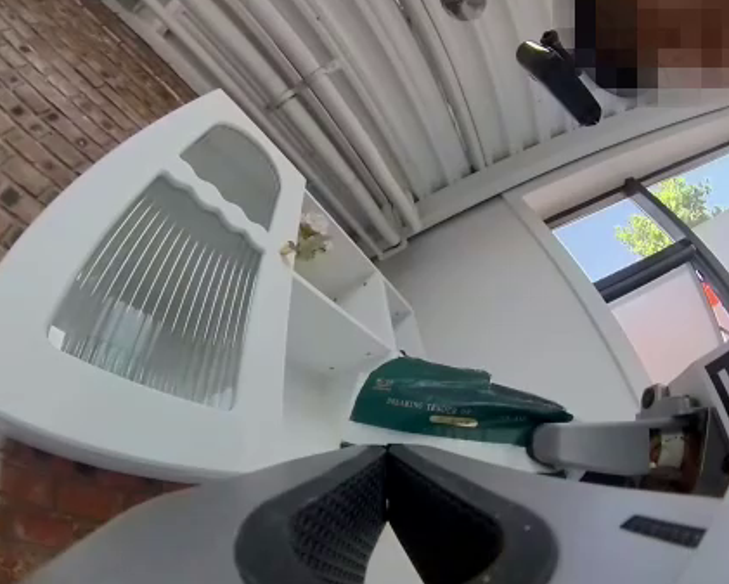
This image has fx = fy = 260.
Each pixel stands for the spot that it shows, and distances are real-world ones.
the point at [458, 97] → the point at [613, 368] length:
6.0 ft
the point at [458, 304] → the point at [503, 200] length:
3.1 ft
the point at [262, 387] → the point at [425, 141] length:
6.4 ft
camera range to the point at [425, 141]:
5.6 ft
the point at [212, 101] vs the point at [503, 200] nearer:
The point at [212, 101]
